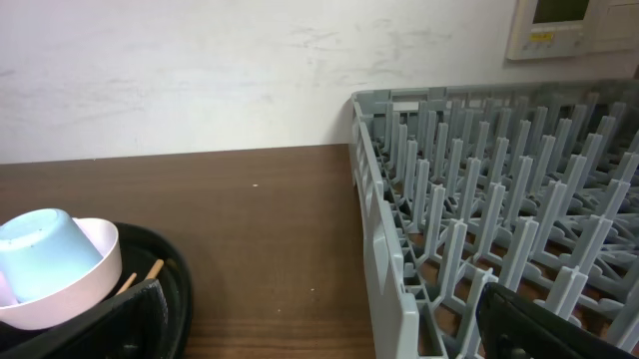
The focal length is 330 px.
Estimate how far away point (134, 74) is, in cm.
57.6
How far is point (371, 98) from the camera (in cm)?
59.8
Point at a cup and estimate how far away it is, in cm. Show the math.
Pixel: (50, 254)
Edges: (23, 215), (64, 287)
Apparent size = √((64 − 23)² + (287 − 215)²) = 83 px
Physical size ≈ 7.8 cm
Depth = focal length × physical size / apparent size = 330 × 7.8 / 83 = 31.0 cm
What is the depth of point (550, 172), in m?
0.454
